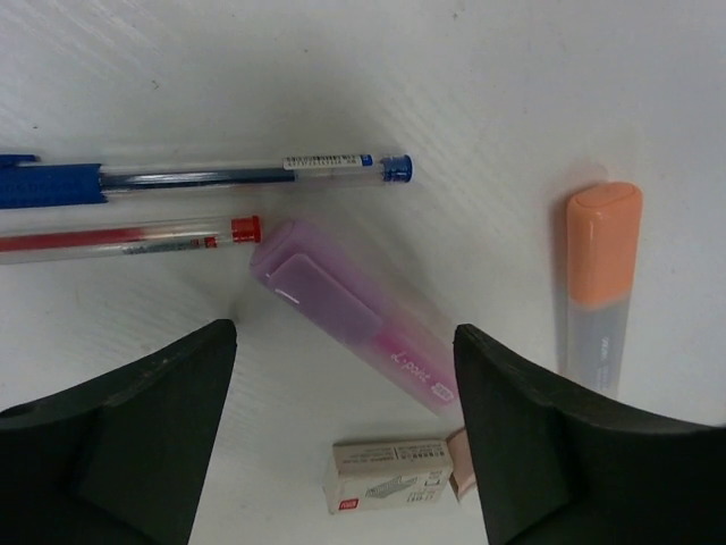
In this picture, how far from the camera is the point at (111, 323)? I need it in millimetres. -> 139
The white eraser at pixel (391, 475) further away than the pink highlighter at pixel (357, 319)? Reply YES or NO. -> YES
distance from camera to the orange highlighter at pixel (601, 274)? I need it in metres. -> 0.15
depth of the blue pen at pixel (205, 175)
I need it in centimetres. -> 12
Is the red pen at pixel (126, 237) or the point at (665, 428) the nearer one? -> point at (665, 428)
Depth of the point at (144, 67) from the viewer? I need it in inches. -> 4
